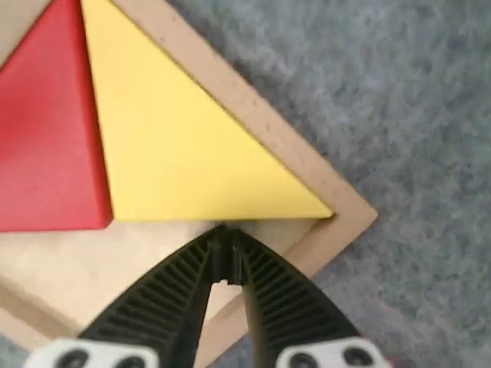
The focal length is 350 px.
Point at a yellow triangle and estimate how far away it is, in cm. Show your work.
Position in the image: (182, 161)
Edges: (113, 206), (213, 100)
Size in pixels = sqrt((213 - 113)**2 + (206 - 100)**2) = 146 px
Physical size ~ 4.5 cm
Distance = focal length * physical size / size in pixels = 350 * 4.5 / 146 = 10.8 cm
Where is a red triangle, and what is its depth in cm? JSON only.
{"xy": [54, 182], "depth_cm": 10.5}
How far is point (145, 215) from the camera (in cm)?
11.0
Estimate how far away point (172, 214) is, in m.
0.110
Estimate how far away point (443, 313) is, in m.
0.138
